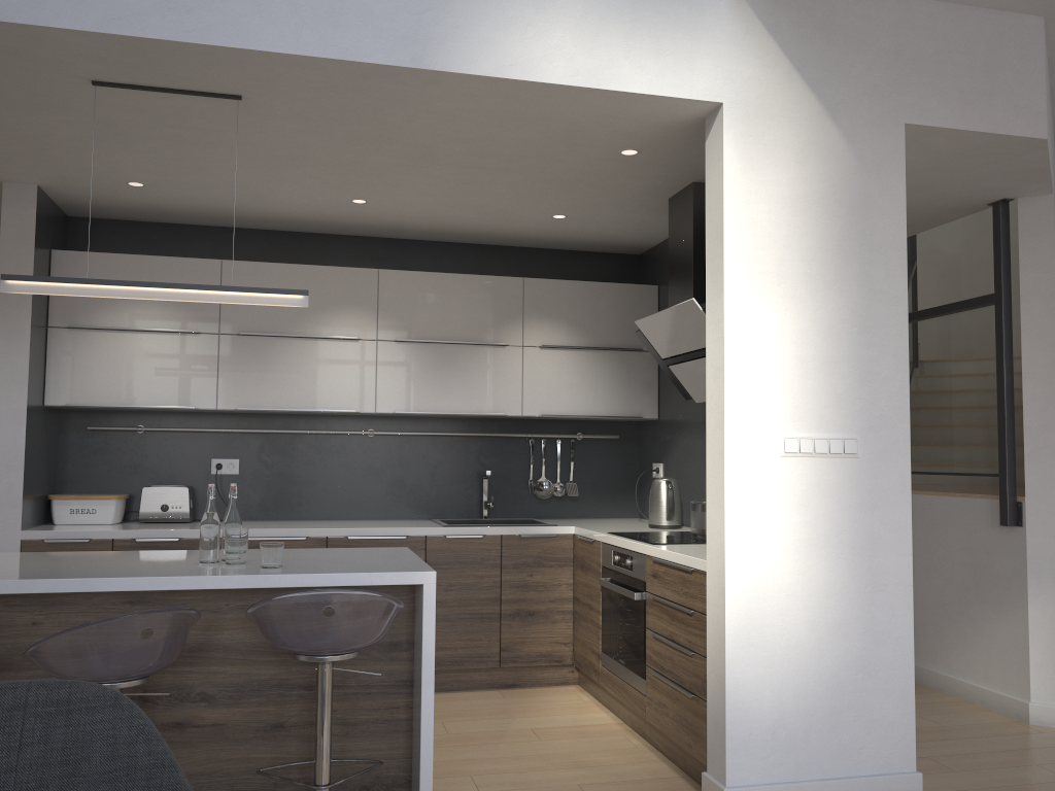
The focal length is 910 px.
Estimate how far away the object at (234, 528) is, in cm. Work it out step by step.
Edges: (233, 482), (233, 565)
True size ≈ 27.6 cm
Size in the image = 565 - 482 = 83 px
Depth = focal length · true size / size in the image = 910 · 27.6 / 83 = 302.6 cm
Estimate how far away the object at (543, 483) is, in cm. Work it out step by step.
Edges: (558, 438), (558, 497)
True size ≈ 35.4 cm
Size in the image = 497 - 438 = 59 px
Depth = focal length · true size / size in the image = 910 · 35.4 / 59 = 546.0 cm
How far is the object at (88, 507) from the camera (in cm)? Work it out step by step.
Edges: (51, 509), (124, 509)
True size ≈ 38.2 cm
Size in the image = 124 - 51 = 73 px
Depth = focal length · true size / size in the image = 910 · 38.2 / 73 = 476.2 cm
